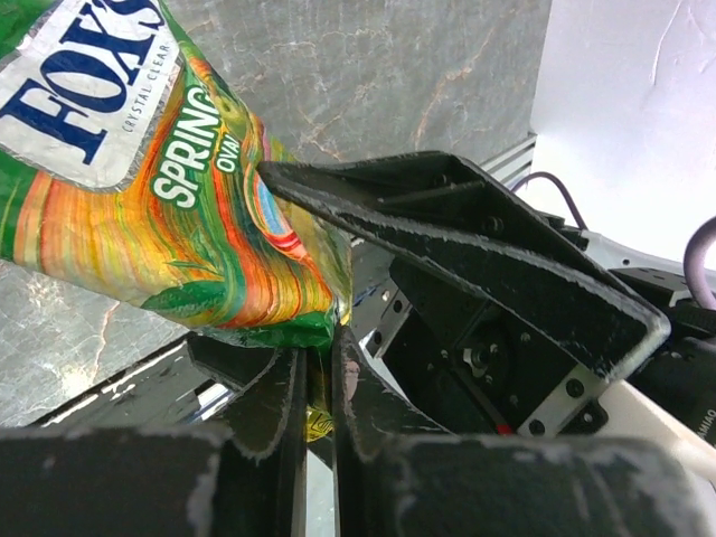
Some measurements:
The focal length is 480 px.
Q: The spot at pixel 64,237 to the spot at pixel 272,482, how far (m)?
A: 0.078 m
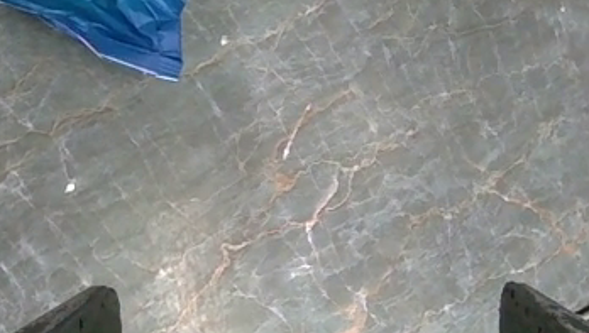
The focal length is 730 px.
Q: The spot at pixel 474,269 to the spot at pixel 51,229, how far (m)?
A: 0.242 m
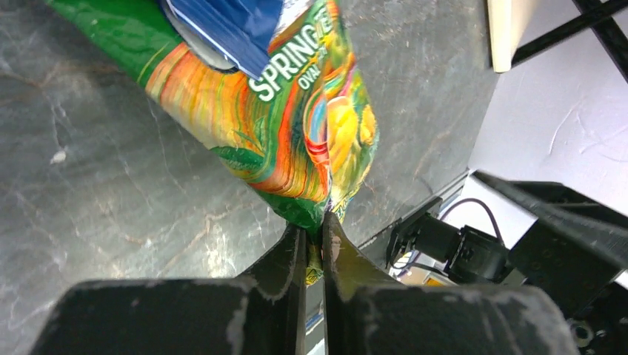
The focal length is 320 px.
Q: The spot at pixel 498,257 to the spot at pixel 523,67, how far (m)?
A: 0.428 m
